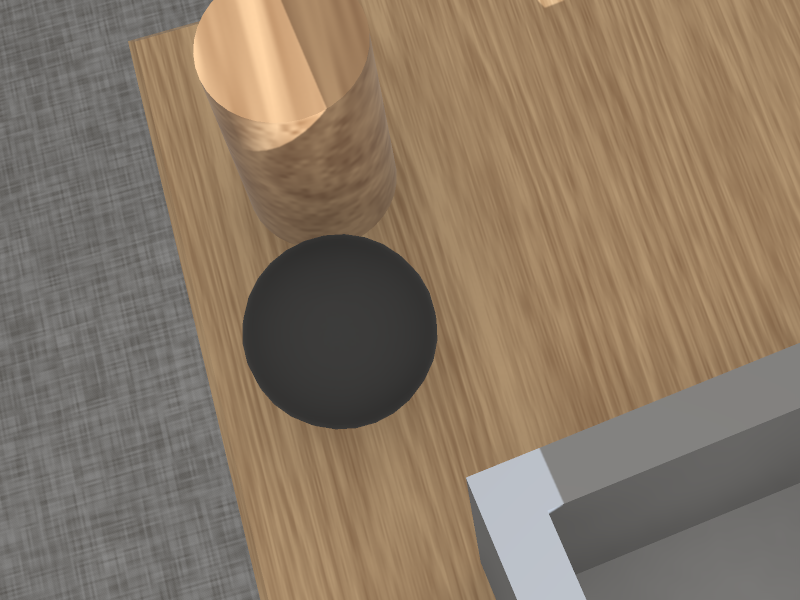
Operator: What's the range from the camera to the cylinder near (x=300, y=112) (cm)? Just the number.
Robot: 31.3
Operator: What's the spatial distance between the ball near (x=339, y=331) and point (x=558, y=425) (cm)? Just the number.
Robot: 6.2
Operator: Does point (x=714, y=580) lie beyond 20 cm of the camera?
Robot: yes
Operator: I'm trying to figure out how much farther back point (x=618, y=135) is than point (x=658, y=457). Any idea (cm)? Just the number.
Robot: 10.6
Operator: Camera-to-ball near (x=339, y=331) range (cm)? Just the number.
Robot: 32.1
